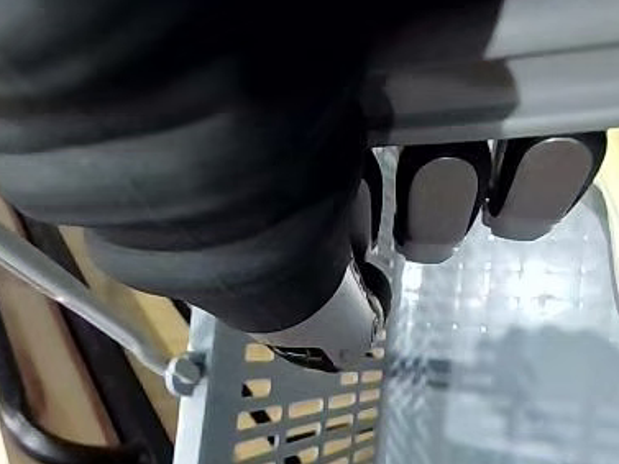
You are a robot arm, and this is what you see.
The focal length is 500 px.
The distance from the camera to the grey basket at <312, 443> is 269 millimeters.
The camera is separated from the surface at <567, 77> by 66 millimeters.
Checking the surface at <481, 327> against the surface at <197, 354>, the farther from the camera turns out to be the surface at <481, 327>.
Of the two, the surface at <445, 138> and the surface at <151, 172>, the one nearest the camera is the surface at <151, 172>.
From the lens, the surface at <408, 328> is about 324 millimeters away.
Measured point to point, the grey basket at <312, 443> and the surface at <197, 354> are 98 millimeters apart.
The depth at the surface at <240, 318> is 79 millimeters.
